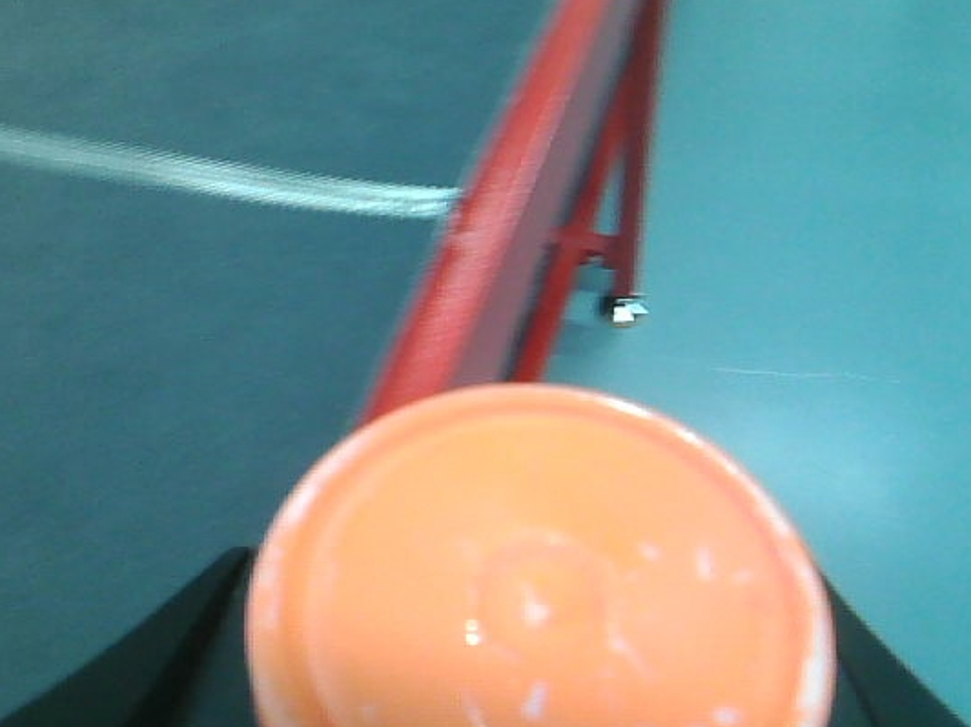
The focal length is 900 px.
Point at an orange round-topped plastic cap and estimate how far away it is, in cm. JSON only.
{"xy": [534, 609], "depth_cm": 8.7}
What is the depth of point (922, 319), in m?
1.57
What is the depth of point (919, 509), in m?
1.39
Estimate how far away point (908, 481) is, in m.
1.42
